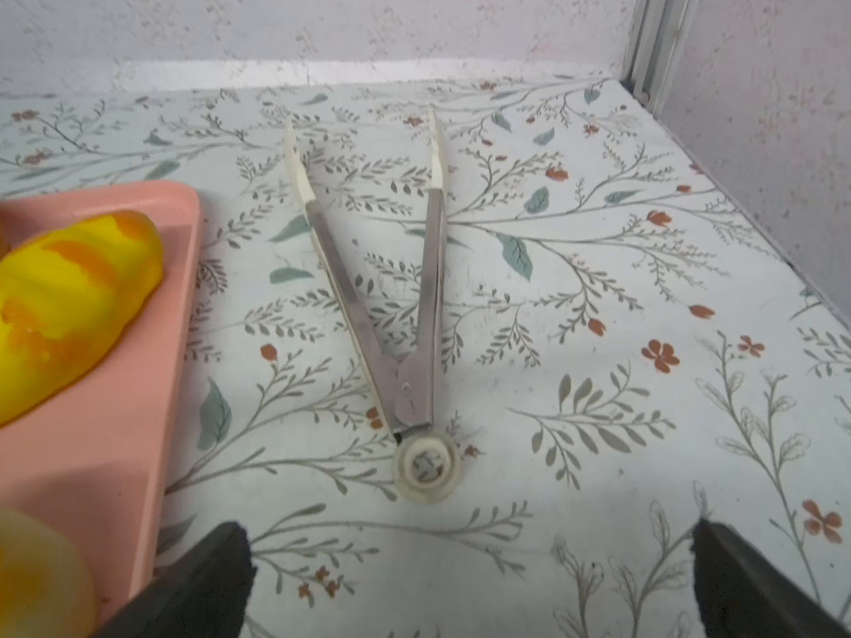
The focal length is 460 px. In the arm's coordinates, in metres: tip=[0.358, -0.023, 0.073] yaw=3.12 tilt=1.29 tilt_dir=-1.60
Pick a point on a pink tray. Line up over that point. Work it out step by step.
Pink tray: pixel (71, 463)
Going straight down, the gripper lands at: (470, 634)
Gap right in the picture: about -0.146 m
Gap up in the picture: about 0.049 m
Picture right, in the arm's axes = (cos(yaw), sin(yaw)) = (cos(3.12), sin(3.12)) = (-1.000, 0.022)
Picture up, in the arm's axes = (-sin(yaw), cos(yaw)) = (-0.022, -1.000)
Move = gap right * picture right + gap up * picture up = -0.146 * (-1.000, 0.022) + 0.049 * (-0.022, -1.000) = (0.145, -0.052) m
New position = tip + move = (0.358, -0.023) + (0.145, -0.052) = (0.503, -0.075) m
Length of the move = sqrt(0.145^2 + (-0.052)^2) = 0.154 m
Lined up to begin with (within 0.02 m)? 0.154 >= 0.02, so no
